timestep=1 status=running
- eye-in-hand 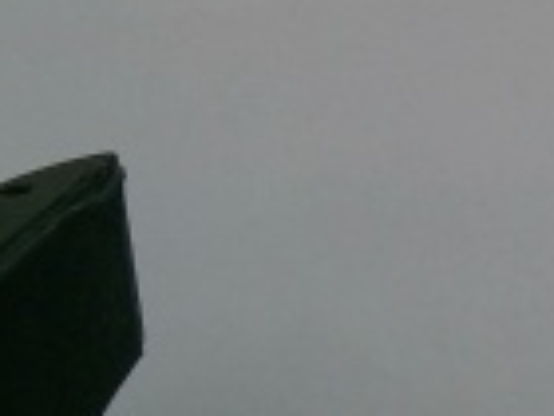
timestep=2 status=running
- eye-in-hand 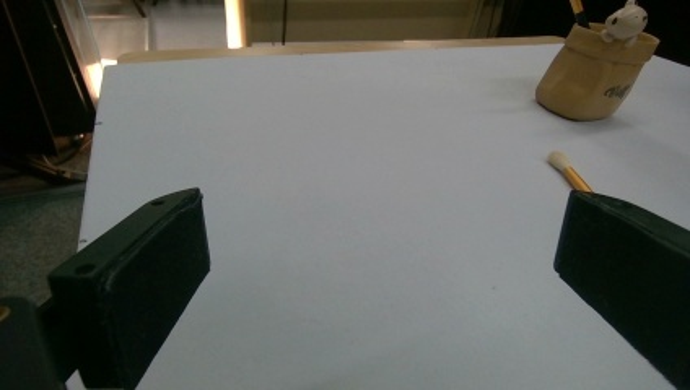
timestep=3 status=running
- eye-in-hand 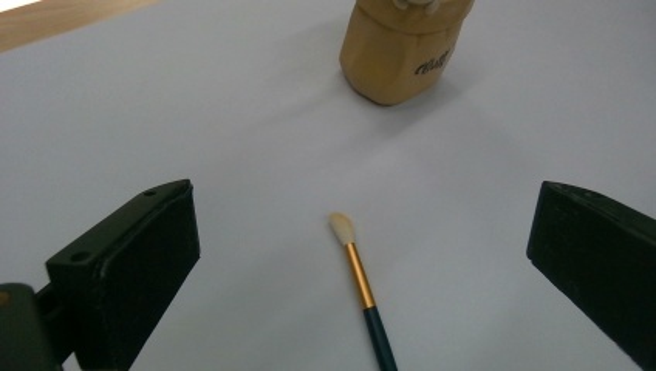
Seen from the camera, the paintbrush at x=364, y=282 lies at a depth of 17.4 cm.
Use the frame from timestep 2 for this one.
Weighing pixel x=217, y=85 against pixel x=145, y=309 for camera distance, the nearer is pixel x=145, y=309.
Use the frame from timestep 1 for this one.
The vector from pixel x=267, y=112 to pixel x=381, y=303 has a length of 7.8 cm.
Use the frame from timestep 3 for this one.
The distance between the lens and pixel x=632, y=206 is 21.9 cm.
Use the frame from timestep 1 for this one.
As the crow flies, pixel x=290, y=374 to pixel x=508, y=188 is 8.1 cm.
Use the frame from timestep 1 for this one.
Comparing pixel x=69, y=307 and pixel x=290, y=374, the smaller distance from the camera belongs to pixel x=69, y=307.
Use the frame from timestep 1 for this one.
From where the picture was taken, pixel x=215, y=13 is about 29.3 cm away.
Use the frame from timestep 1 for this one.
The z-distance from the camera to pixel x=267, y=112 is 25.0 cm.
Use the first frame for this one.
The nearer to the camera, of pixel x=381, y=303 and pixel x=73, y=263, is pixel x=73, y=263.
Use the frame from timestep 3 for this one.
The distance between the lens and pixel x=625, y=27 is 33.0 cm.
